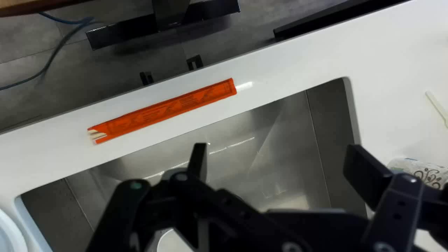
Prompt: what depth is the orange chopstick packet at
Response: 14.8 in.

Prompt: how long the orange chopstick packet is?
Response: 8.7 in.

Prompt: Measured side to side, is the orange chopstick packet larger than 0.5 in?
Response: Yes.

